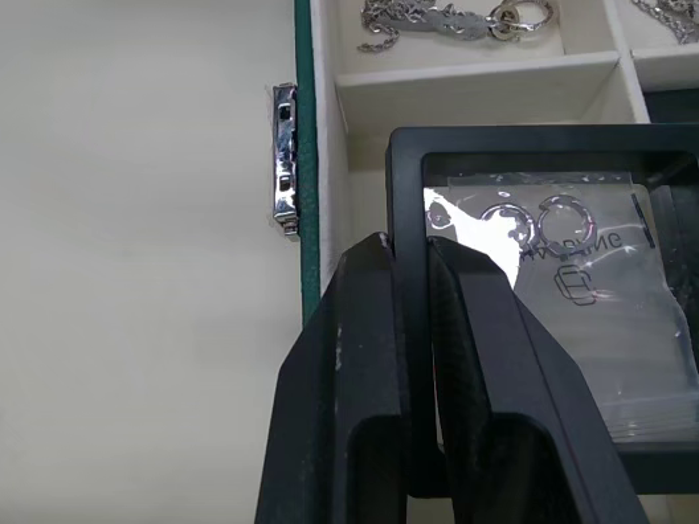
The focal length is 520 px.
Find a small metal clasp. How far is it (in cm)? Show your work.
Pixel: (285, 158)
Edges: (285, 84), (285, 233)
Span in the image = 233 - 84 = 149 px
Real span ~ 3.5 cm
Distance = focal length * real span / span in the image = 520 * 3.5 / 149 = 12.2 cm
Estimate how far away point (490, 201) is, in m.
0.110
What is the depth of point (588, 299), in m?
0.105
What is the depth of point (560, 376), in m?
0.065
